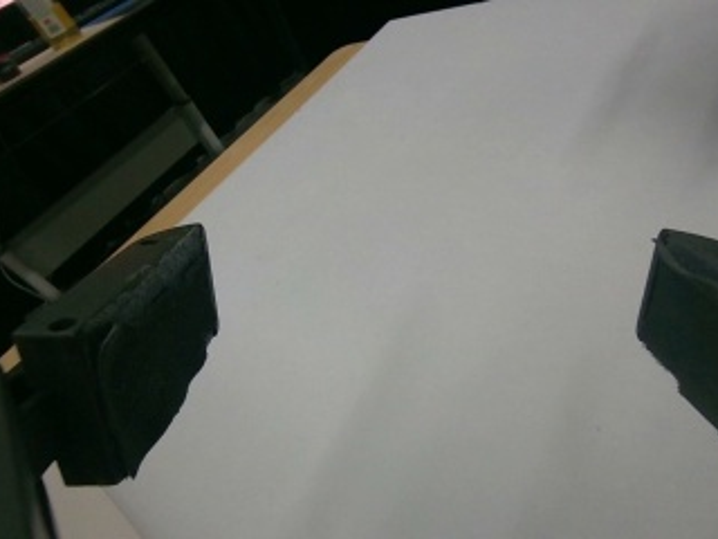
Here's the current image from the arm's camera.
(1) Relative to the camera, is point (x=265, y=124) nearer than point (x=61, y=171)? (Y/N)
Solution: Y
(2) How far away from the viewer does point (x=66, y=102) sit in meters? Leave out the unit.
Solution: 1.56
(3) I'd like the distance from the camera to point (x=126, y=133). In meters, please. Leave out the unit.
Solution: 1.71
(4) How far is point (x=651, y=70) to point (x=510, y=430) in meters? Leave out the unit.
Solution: 0.28
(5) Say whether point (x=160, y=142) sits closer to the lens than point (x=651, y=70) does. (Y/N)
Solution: N
